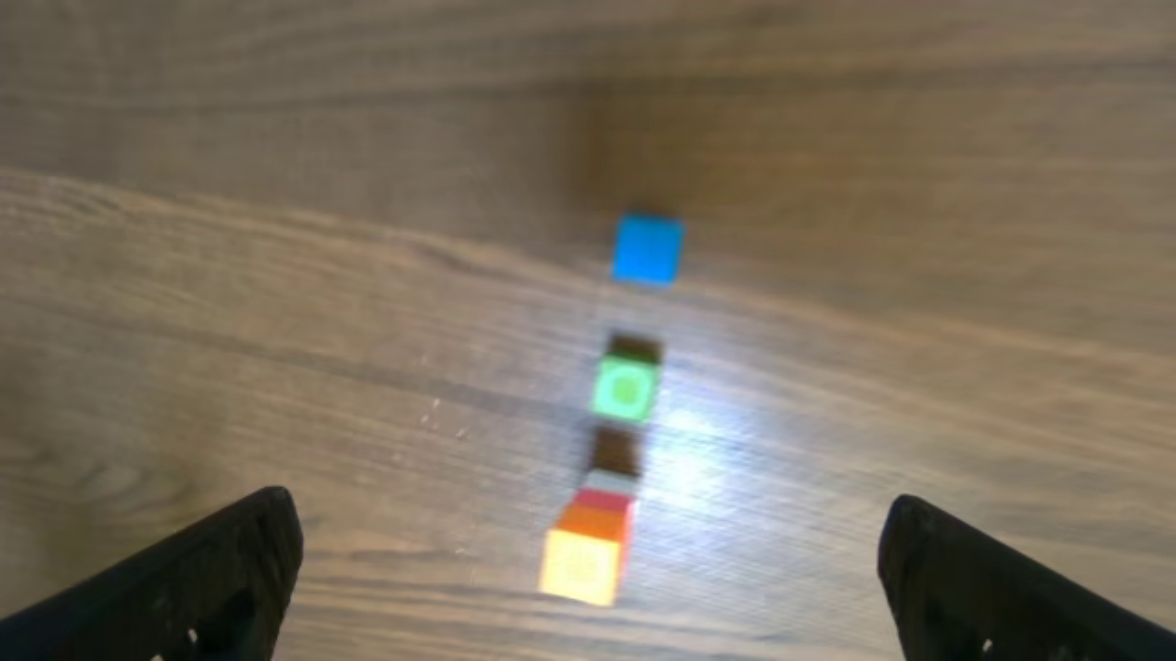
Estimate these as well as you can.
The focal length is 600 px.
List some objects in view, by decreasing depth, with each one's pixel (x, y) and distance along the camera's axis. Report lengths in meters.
1. green cube: [625, 388], 0.264 m
2. blue cube: [647, 252], 0.259 m
3. orange cube: [587, 548], 0.225 m

